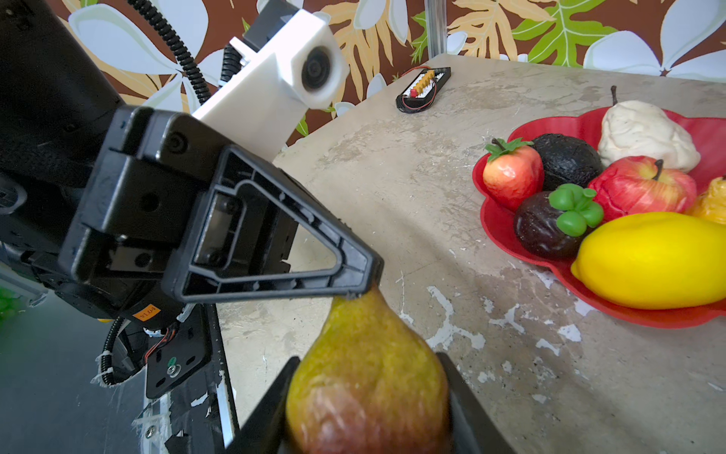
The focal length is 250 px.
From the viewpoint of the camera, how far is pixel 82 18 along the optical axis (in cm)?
37.5

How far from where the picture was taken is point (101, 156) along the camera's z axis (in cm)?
9.6

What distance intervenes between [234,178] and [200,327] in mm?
285

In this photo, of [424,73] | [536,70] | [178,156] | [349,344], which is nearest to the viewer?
[349,344]

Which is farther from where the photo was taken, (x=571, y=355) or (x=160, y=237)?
(x=571, y=355)

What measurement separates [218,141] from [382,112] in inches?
20.03

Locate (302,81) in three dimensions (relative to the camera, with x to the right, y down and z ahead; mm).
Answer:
(-31, -71, 134)

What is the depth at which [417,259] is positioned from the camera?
0.300 meters

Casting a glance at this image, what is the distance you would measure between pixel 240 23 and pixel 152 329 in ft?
1.640

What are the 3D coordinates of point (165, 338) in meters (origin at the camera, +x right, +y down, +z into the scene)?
(-0.243, 0.130, 0.315)

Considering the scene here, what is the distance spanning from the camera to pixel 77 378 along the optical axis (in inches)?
12.83

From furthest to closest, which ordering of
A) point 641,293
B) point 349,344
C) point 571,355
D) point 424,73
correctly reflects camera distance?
1. point 424,73
2. point 571,355
3. point 641,293
4. point 349,344

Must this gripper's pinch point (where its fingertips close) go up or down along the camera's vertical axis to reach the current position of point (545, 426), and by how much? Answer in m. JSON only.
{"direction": "down", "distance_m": 0.084}

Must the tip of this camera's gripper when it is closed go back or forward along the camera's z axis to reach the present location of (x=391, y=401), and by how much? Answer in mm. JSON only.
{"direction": "back", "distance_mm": 31}

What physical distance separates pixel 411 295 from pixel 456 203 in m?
0.137

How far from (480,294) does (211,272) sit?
9.35 inches

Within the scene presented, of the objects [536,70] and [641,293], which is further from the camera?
[536,70]

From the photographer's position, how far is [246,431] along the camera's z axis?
6.2cm

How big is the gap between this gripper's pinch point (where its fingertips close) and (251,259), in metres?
0.068

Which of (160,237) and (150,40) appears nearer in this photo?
(160,237)

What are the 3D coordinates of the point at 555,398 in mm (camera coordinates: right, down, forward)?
(144, 121, 191)

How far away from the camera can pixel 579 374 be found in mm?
195

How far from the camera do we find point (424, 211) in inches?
13.59

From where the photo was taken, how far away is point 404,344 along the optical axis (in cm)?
7.5

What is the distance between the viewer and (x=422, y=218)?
33.9cm

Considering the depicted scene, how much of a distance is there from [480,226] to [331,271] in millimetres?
257

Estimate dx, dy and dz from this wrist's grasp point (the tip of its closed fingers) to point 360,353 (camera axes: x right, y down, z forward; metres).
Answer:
(0.000, -0.017, -0.023)
